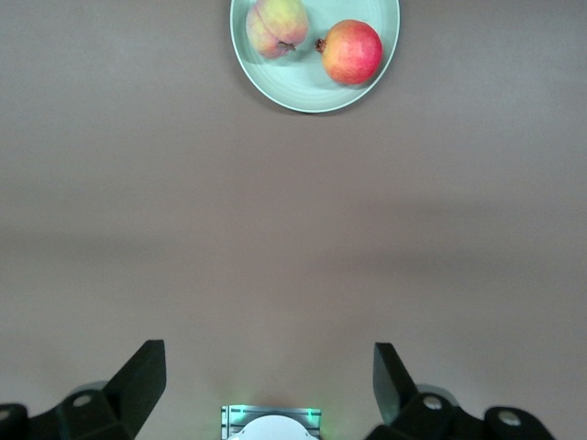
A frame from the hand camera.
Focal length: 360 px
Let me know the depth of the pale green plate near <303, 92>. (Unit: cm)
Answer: around 50.9 cm
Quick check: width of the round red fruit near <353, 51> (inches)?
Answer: around 3.1 in
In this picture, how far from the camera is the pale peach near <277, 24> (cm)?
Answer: around 43.1 cm
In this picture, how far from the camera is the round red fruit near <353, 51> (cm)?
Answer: around 43.1 cm
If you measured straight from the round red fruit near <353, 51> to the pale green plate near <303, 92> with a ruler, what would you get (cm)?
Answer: around 10.1 cm
